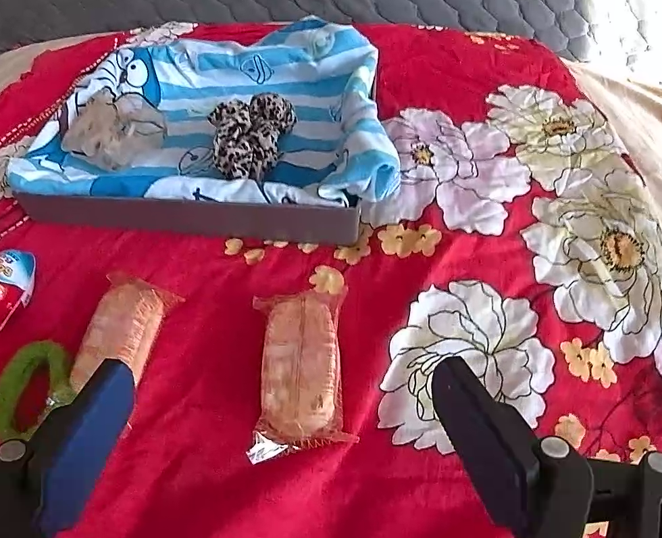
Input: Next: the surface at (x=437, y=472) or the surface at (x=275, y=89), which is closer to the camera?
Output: the surface at (x=437, y=472)
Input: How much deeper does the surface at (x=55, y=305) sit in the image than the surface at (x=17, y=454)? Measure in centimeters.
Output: ~19 cm
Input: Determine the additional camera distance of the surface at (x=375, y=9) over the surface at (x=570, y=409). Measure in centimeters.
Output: ~33 cm
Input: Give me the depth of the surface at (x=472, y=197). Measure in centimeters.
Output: ~29 cm
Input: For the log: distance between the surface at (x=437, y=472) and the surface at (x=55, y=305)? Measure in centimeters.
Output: ~27 cm
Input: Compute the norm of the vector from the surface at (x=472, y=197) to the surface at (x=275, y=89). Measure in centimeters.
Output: ~22 cm
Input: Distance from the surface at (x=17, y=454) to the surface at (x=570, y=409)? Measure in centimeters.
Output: ~25 cm
